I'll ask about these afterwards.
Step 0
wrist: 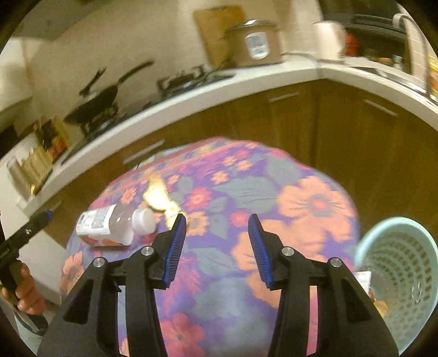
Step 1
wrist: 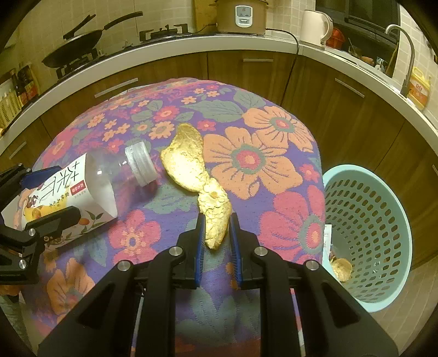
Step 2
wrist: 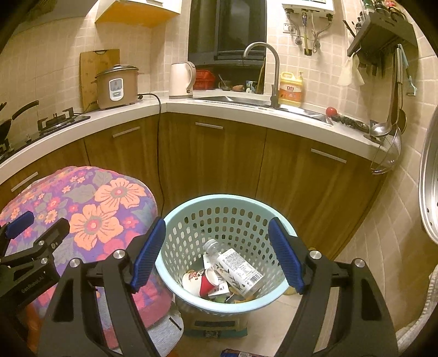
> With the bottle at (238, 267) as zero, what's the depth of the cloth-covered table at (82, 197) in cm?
-8.4 cm.
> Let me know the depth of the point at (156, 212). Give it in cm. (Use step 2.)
31.8 cm.
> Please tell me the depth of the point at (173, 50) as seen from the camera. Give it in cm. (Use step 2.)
104.1 cm.
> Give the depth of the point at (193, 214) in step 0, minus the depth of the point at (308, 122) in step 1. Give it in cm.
-45.2 cm.
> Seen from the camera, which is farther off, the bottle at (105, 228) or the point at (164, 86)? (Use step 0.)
The point at (164, 86).
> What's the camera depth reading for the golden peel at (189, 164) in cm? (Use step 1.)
16.8 cm.
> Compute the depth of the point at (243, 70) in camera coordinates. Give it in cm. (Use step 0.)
59.7 cm.
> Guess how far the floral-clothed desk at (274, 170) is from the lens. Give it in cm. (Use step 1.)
17.9 cm.
